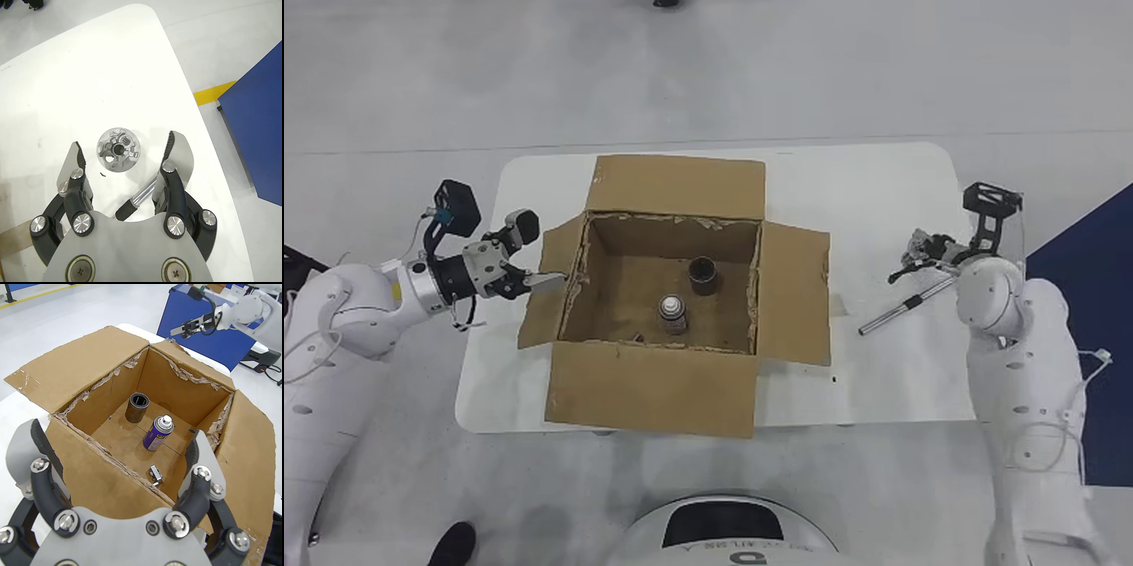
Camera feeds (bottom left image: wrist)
Measured from the camera, pixel x=240, y=301 is 44 centimetres away.
The range from the camera to the spray can at pixel x=158, y=434 is 32 centimetres.
Checking pixel x=46, y=293 against pixel x=171, y=449, the one with less depth is pixel x=171, y=449.
The estimated depth of pixel x=6, y=288 from the camera is 179 centimetres.
The distance separating the spray can at pixel x=158, y=434 and the cardboard box at pixel x=185, y=397 is roughly 16 centimetres.
From the lens, the cardboard box at pixel x=185, y=397 is about 42 centimetres away.
From where the picture was taken, the dark cylinder at pixel x=137, y=407 is about 36 centimetres away.
